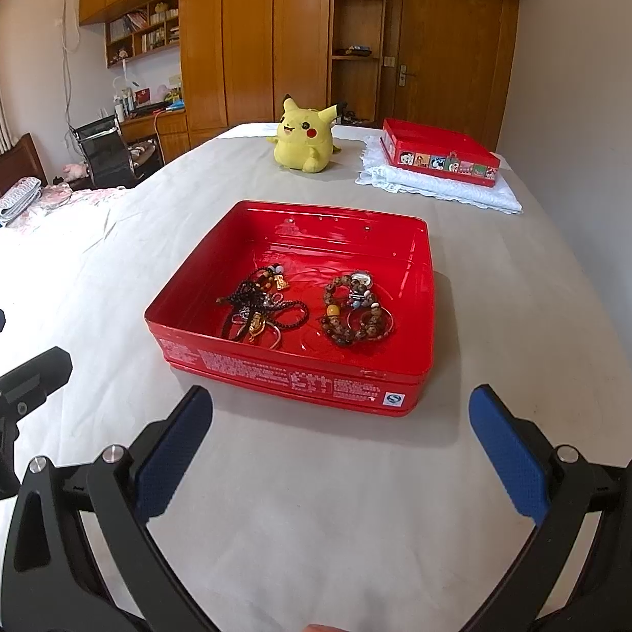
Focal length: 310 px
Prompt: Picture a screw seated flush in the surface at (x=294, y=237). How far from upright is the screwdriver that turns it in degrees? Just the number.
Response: 80

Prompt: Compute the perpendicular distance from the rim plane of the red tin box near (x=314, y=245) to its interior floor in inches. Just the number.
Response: 2.5

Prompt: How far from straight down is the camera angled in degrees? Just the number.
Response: 43

